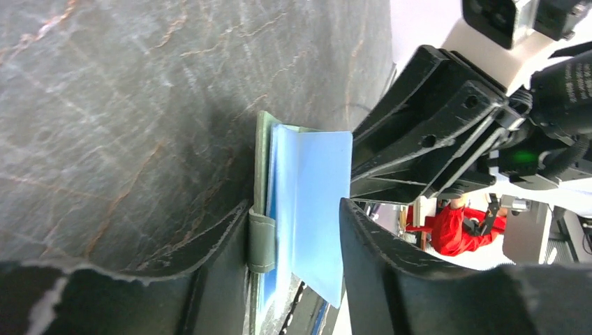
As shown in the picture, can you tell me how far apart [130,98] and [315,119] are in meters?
0.171

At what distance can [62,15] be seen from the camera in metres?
0.085

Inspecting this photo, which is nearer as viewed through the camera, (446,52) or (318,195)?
(318,195)

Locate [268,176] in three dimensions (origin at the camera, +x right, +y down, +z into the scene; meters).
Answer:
(-0.014, 0.003, 0.132)

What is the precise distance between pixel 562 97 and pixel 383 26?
353 millimetres

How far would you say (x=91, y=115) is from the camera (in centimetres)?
9.3

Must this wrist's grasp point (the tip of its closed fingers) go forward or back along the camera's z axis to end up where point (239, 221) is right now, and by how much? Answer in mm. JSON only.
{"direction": "back", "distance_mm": 38}

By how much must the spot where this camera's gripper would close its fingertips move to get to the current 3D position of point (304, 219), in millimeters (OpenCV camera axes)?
(4, 10, 18)

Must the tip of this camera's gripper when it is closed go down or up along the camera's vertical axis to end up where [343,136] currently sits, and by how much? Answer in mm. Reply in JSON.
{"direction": "up", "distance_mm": 35}

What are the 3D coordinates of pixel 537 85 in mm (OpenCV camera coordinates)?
(176, -62, 221)

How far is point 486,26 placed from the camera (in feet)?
0.589

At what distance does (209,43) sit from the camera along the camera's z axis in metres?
0.138

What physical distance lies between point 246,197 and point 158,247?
0.061m

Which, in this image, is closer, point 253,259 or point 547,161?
point 253,259

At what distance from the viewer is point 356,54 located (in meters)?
0.364

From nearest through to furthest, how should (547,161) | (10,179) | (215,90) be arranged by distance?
(10,179), (215,90), (547,161)

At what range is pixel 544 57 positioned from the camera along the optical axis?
18.1cm

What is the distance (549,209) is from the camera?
882mm

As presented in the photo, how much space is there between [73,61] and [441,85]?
0.639 feet

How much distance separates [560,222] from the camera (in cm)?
459.2

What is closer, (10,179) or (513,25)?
(10,179)

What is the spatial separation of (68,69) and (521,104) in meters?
0.243

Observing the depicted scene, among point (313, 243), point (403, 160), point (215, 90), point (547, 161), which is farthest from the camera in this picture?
point (547, 161)

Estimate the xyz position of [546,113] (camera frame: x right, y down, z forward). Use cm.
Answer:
(18.0, -4.1, 22.0)

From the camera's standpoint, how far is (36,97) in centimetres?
8.1

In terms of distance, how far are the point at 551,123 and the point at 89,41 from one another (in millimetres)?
282

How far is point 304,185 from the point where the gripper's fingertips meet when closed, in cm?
1.9
